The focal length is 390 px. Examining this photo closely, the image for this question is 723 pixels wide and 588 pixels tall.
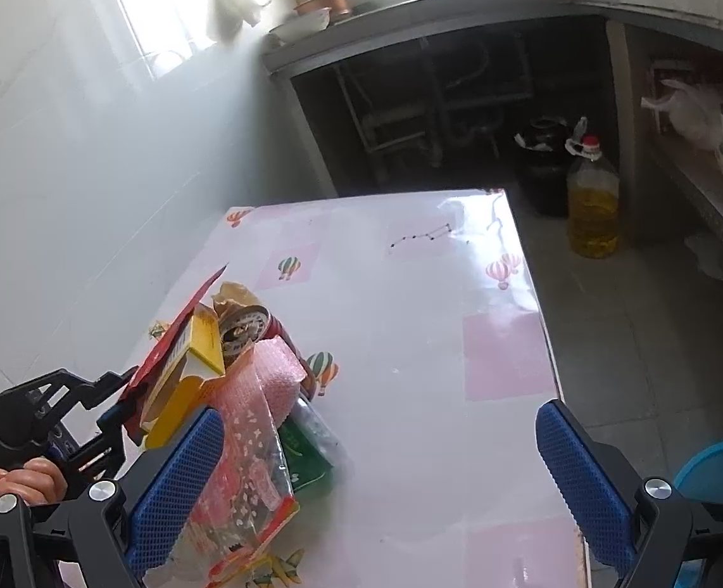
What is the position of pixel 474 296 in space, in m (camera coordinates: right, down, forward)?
(0.114, 0.002, 0.383)

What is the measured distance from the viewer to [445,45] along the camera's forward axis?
3.389 ft

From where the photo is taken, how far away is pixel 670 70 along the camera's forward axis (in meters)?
0.587

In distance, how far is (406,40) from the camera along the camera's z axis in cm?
96.9

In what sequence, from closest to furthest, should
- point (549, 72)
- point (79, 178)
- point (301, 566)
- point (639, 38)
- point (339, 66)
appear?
point (301, 566), point (79, 178), point (639, 38), point (549, 72), point (339, 66)

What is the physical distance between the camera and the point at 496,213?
481 millimetres

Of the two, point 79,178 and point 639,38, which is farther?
point 639,38

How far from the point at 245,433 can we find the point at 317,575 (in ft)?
0.408

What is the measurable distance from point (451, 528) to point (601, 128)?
137.5 centimetres

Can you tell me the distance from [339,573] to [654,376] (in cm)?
79.1

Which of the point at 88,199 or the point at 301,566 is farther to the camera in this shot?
the point at 88,199

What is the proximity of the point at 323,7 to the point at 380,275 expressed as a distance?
1.255 meters

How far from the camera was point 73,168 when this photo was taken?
0.492m

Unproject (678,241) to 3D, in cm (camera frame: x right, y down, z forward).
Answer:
(95.3, -16.8, 88.4)

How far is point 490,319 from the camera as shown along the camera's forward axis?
0.353 metres

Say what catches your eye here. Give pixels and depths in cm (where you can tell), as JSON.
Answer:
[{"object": "tin can", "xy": [245, 329], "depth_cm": 31.8}, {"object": "yellow box", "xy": [197, 357]}, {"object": "oil bottle", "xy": [593, 202], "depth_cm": 92.3}, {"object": "red snack bag", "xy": [175, 335]}, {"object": "green packet", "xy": [308, 455], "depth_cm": 25.6}, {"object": "pink-patterned table", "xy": [435, 316], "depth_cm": 38.2}]

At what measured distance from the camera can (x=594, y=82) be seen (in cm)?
108.6

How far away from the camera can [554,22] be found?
3.164 feet
